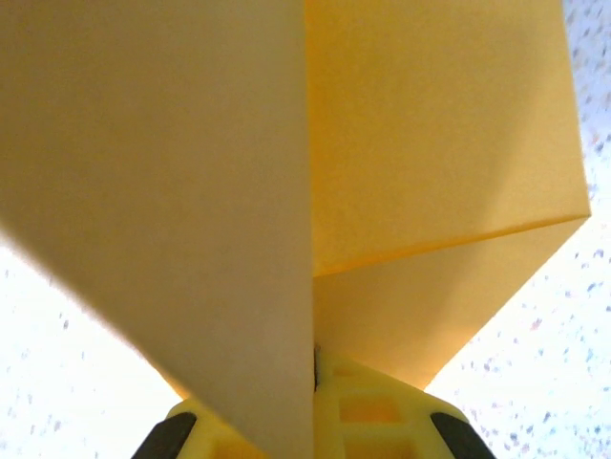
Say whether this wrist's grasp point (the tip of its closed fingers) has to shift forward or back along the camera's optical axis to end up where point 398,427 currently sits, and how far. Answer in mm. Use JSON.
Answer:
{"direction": "back", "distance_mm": 35}

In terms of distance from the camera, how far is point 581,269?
0.134m

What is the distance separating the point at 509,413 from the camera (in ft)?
0.497

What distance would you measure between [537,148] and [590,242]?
4.8 centimetres

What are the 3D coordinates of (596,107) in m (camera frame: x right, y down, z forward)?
(0.094, -0.041, 0.120)

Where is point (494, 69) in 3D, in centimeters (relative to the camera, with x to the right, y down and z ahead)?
(5.2, -4.6, 10.3)

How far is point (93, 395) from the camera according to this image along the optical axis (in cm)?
15.5

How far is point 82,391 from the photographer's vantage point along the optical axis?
155mm

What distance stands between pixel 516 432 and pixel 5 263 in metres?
0.214

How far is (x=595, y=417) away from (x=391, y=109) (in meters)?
0.153

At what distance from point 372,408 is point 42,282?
0.135 metres

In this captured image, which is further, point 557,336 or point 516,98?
point 557,336

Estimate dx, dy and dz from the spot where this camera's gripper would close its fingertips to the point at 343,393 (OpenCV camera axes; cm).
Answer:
(0.5, -0.5, -2.4)

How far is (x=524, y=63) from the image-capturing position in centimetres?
10.6

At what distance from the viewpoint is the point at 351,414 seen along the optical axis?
2.72 inches

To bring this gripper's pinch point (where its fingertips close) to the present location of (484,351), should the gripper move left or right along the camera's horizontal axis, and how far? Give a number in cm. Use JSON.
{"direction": "right", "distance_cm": 6.8}

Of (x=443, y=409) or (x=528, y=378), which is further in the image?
(x=528, y=378)

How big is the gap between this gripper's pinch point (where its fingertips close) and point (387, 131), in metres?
0.063

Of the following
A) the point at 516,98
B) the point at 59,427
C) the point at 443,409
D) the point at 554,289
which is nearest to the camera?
the point at 443,409

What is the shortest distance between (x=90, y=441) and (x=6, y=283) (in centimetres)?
7.7

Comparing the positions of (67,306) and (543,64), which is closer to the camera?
(543,64)

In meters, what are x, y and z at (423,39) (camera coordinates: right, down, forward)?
(0.031, -0.051, 0.097)

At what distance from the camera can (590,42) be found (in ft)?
0.376

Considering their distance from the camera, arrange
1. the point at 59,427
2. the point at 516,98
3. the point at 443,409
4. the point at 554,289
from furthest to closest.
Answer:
the point at 59,427, the point at 554,289, the point at 516,98, the point at 443,409

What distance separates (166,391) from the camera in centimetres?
15.3

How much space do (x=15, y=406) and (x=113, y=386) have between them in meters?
0.045

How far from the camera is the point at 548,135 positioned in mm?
112
